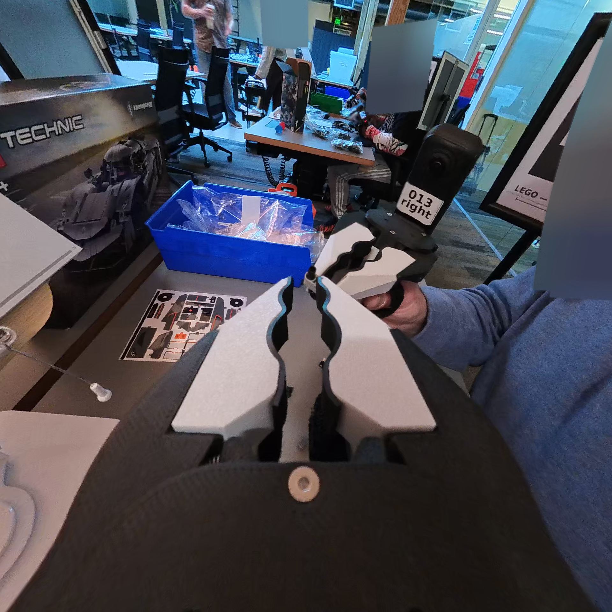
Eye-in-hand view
The depth of the dark set box located at (76, 159) is 0.347 m.
The camera's distance to the sticker sheet located at (185, 324) is greater than its distance to the point at (566, 417) by 0.161 m.
The sticker sheet located at (185, 324) and the dark set box located at (76, 159) are 0.265 m apart.
From the viewpoint of this photo, the point at (334, 222) is 2.175 m away.
